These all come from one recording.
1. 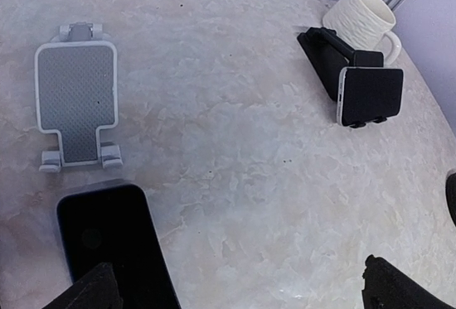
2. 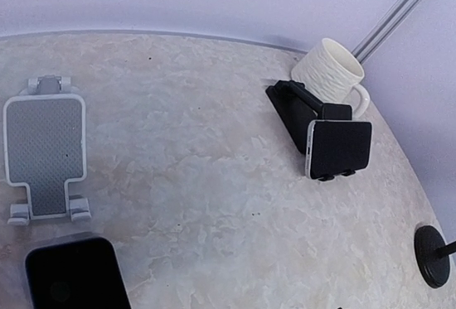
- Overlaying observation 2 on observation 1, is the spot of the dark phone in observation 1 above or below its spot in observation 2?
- above
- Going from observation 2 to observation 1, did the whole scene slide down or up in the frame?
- up
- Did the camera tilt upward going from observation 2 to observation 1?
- no
